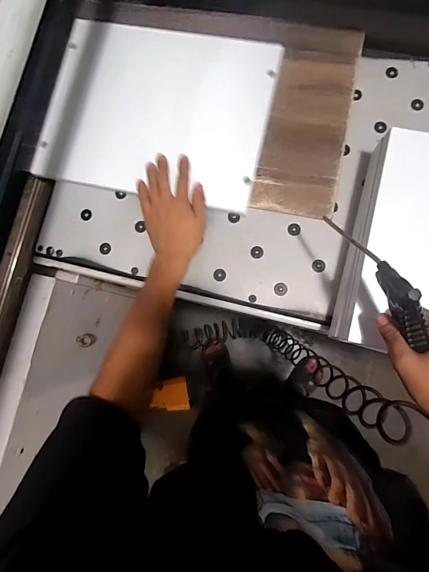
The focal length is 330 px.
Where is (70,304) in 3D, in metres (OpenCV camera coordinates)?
(-0.294, 0.038, 0.667)

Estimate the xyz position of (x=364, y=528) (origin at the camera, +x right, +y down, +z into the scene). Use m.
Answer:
(0.120, 0.194, 0.261)

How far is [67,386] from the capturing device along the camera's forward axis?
71.5cm

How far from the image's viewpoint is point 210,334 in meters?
1.417

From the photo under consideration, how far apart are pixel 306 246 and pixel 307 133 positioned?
0.188 m

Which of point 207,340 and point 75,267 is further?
point 207,340

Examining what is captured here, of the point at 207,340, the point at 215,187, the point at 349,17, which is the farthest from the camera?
the point at 207,340

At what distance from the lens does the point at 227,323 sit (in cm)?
142.6

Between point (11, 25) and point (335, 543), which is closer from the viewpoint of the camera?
point (335, 543)

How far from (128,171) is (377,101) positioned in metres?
0.432

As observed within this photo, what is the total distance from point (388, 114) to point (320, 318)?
35.6 cm

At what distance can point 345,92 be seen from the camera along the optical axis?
1.775 ft

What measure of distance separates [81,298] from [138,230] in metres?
0.244

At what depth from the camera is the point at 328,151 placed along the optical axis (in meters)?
0.539

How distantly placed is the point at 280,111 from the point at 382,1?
0.440 metres

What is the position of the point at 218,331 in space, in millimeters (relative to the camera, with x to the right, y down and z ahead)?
(18, 195, 1418)

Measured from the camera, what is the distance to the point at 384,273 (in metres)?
0.359

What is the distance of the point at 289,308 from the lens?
0.519m

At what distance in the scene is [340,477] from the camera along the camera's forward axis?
12.32 inches

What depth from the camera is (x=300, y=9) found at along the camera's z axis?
769mm

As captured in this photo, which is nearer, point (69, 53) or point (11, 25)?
point (11, 25)

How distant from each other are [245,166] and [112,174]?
0.745ft

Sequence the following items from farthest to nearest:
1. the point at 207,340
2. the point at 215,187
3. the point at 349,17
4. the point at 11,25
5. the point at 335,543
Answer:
the point at 207,340 → the point at 349,17 → the point at 215,187 → the point at 11,25 → the point at 335,543
